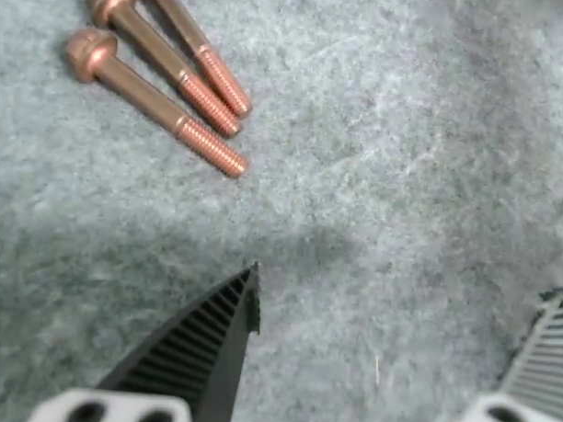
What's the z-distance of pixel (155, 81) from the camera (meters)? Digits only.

0.168

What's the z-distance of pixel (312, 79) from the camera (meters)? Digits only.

0.188

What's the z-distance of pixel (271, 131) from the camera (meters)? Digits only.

0.174

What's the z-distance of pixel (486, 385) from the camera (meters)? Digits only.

0.158

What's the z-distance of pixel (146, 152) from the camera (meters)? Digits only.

0.157

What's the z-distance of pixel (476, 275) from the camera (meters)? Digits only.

0.176

